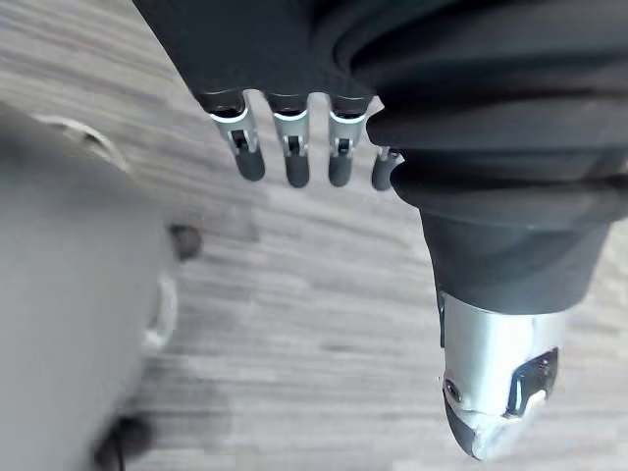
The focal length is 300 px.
What's the depth to point [42, 20]? (in cm) A rough figure will do. Write numbers in words.
Answer: Forty-six centimetres
What's the depth to point [344, 80]? (in cm) A rough figure will do. Write numbers in words.
Answer: Seven centimetres
What's the depth to point [195, 206]? (in cm) A rough figure will do. Write numbers in words.
Answer: Fifty-three centimetres
